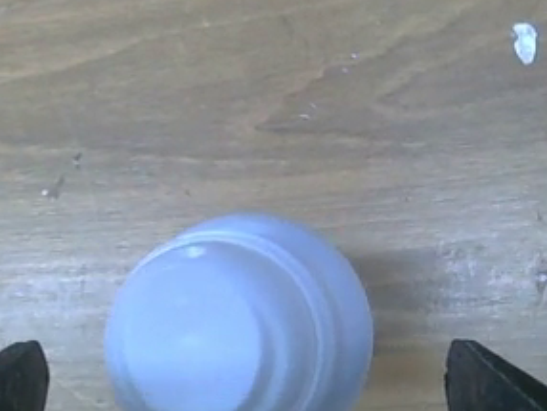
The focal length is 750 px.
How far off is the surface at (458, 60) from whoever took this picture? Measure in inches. 9.8
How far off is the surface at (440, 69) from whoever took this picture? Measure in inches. 9.8
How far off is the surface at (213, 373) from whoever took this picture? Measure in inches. 3.7
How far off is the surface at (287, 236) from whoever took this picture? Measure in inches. 4.6
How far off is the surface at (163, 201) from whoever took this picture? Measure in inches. 10.1
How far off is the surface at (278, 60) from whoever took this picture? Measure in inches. 10.1
